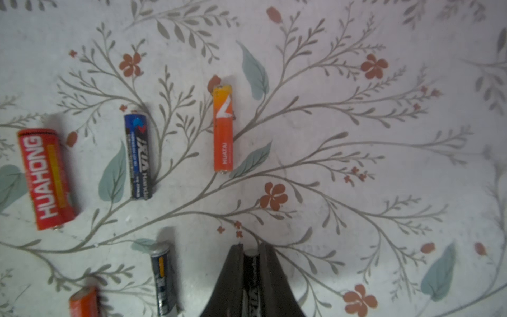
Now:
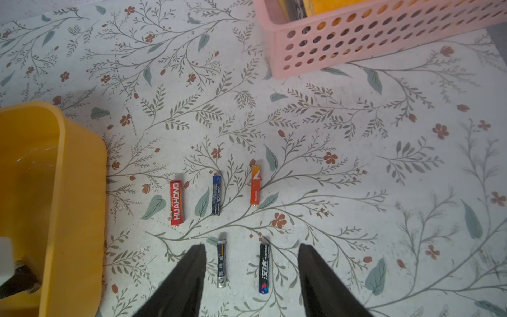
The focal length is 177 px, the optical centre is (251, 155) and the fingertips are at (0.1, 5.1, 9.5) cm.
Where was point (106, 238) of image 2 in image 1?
out of view
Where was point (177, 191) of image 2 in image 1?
[40, 155]
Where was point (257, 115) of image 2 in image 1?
out of view
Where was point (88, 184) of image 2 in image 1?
out of view
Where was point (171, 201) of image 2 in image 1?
[29, 179]
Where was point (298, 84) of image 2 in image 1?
out of view
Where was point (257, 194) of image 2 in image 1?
[228, 149]
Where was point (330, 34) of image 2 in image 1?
out of view
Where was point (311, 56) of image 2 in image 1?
out of view
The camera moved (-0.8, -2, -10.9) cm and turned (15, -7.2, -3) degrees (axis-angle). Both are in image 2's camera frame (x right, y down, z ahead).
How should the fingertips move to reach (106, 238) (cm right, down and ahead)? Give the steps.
Match in image 1: out of view, so can't triangulate
Estimated depth ≈ 21.4 cm
Right of the camera ≈ -17.5 cm
Down from the camera ≈ 9.4 cm
Offset = (right, down, depth) - fingertips = (-17.5, 9.4, 21.4) - (0.1, 5.1, 9.5) = (-17.6, 4.3, 11.9) cm
Would the fingertips close on that exact spot? no
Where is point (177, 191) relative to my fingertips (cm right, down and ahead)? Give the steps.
Match in image 1: (40, 155)
Lens distortion: small
Corrected for the turn = (40, 155) rotated by (-15, 7.2, 3) degrees = (82, 190)
Shift in x = 82 - 177 = -95 px
Pixels from centre = 82 - 251 = -169 px
Depth = (focal length × move right - pixels from centre × move ahead) / shift = (177 × (-0.8) - (-169) × (-10.9)) / (-95) = (-141.6 - 1842.1) / (-95) = -1983.7 / (-95) = 20.9 cm
Right of the camera ≈ -8.7 cm
Down from the camera ≈ 3.9 cm
Offset = (right, down, depth) - fingertips = (-8.7, 3.9, 20.9) - (0.1, 5.1, 9.5) = (-8.8, -1.2, 11.4) cm
Would the fingertips close on that exact spot? no
